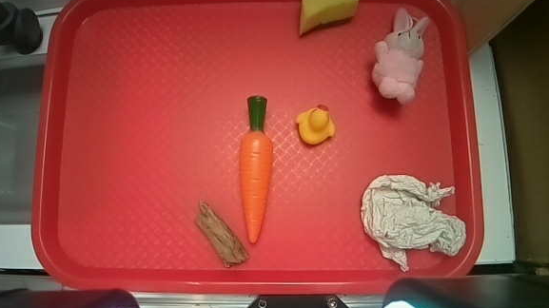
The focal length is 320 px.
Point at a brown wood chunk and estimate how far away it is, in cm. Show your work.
Location: (222, 234)
Edges: (200, 206), (239, 263)
Span in the image = sqrt((239 - 200)**2 + (263 - 206)**2) = 69 px
True span ~ 6.3 cm
Depth = focal length * true span / span in the image = 320 * 6.3 / 69 = 29.2 cm
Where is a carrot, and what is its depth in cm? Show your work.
Location: (256, 171)
Edges: (256, 96), (256, 241)
Span in the image = 241 - 96 = 145 px
True span ~ 13.0 cm
Depth = focal length * true span / span in the image = 320 * 13.0 / 145 = 28.7 cm
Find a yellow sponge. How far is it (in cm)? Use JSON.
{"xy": [327, 3], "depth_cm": 28.3}
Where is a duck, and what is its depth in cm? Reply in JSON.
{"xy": [315, 125], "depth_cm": 28.0}
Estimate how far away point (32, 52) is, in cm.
31.9
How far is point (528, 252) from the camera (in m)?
0.27
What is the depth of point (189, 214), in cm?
29.5
